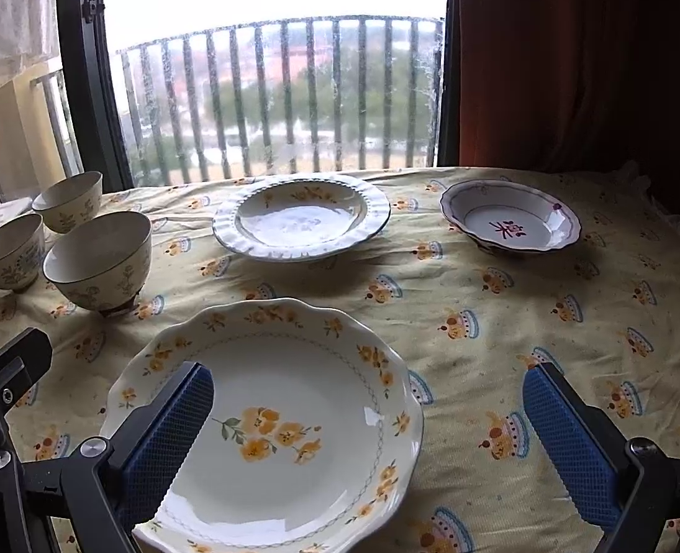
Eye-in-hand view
Can you see the tabletop? Yes or no? Answer: yes
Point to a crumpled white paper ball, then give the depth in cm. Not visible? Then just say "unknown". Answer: unknown
Find a yellow-flowered plate and give the pixel. Not visible? Then just say "unknown". Answer: 272,429
